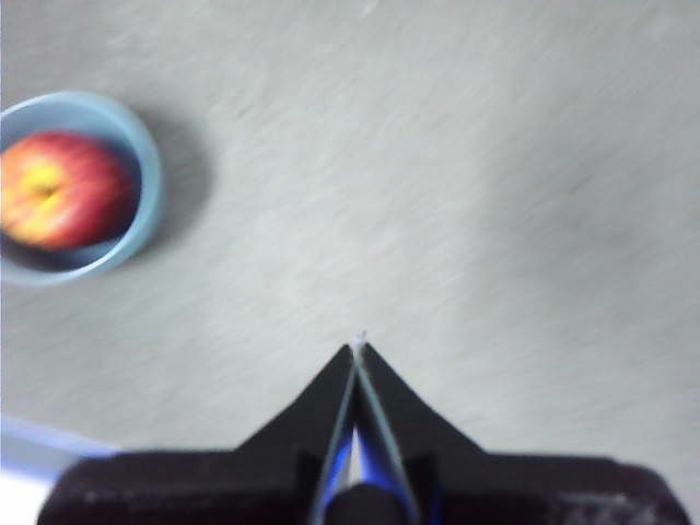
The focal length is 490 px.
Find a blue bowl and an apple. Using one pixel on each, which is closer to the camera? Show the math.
Blue bowl: pixel (93, 115), depth: about 32.1 cm
Apple: pixel (69, 194), depth: about 29.2 cm
Depths: 29.2 < 32.1
Answer: apple
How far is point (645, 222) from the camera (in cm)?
35.6
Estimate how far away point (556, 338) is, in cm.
33.9
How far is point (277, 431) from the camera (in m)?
0.085
